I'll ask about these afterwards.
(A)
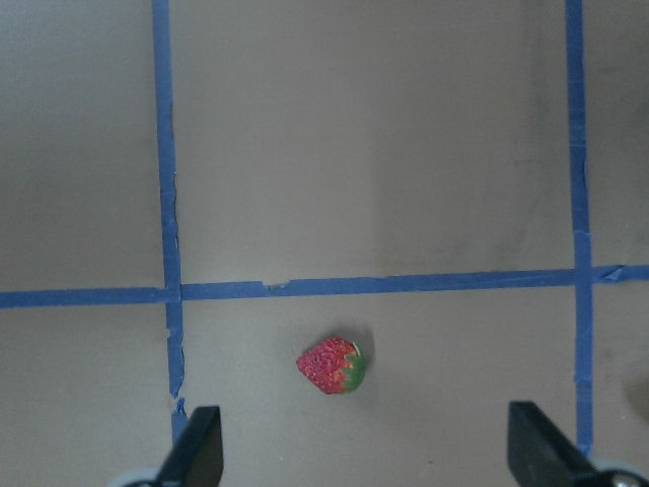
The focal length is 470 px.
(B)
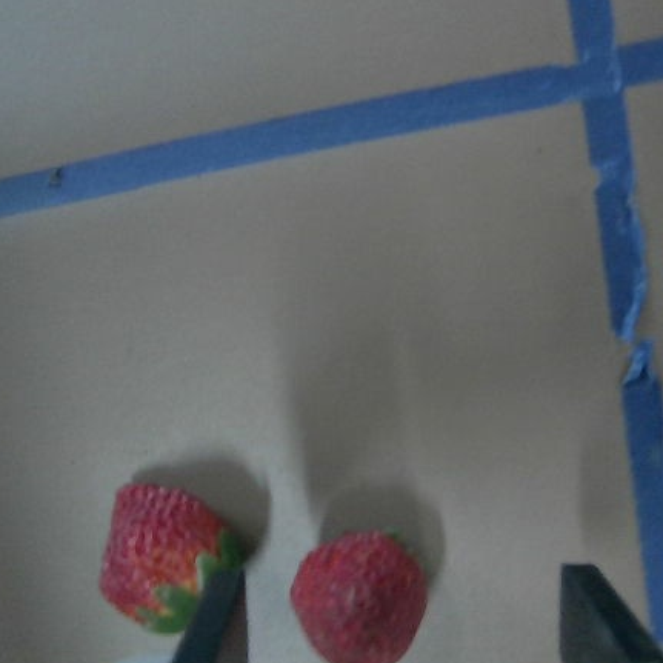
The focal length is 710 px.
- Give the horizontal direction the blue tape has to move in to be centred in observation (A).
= left
